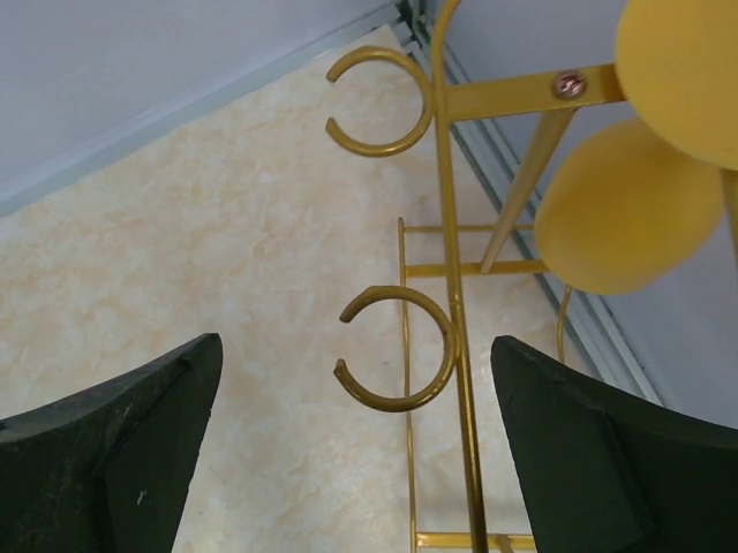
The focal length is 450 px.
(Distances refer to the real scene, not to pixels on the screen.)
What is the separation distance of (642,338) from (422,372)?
208mm

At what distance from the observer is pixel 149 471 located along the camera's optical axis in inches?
3.86

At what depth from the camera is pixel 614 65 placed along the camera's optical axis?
12.8cm

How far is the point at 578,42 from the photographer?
0.332 metres

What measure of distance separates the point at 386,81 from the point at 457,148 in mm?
112

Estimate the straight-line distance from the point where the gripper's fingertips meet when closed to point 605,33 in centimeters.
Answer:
29.1

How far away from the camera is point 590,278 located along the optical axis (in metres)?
0.245

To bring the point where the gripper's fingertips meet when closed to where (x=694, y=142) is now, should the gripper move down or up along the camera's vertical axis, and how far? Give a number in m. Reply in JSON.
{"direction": "up", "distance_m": 0.056}

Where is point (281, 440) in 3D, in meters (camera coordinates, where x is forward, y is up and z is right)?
(0.448, -0.160, -0.087)

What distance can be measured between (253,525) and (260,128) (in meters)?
0.418

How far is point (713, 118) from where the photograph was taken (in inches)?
4.57

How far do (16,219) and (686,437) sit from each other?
653mm

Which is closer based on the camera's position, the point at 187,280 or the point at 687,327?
the point at 687,327

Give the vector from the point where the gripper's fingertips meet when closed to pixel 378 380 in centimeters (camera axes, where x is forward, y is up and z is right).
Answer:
(30.0, -8.0, 1.4)

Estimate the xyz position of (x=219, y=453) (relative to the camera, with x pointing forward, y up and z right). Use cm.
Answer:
(45.2, -17.4, -15.0)

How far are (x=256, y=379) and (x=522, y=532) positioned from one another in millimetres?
293

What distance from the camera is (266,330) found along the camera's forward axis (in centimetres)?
46.9

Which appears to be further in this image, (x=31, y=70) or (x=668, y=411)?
(x=31, y=70)

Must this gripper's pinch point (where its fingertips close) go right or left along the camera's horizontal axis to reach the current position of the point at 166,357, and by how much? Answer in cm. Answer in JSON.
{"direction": "left", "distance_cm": 5.0}

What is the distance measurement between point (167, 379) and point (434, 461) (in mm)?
373

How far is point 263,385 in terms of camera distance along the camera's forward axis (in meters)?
0.460

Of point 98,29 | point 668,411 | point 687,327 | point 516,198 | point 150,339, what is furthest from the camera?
point 150,339

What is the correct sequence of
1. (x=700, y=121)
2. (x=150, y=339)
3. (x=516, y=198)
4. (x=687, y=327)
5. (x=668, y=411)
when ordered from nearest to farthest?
1. (x=668, y=411)
2. (x=700, y=121)
3. (x=516, y=198)
4. (x=687, y=327)
5. (x=150, y=339)

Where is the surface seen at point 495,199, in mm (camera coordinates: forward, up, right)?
(471, 84, 132)

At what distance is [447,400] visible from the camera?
1.441 feet

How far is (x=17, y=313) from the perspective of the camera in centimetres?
50.0

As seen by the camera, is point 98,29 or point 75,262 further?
point 75,262
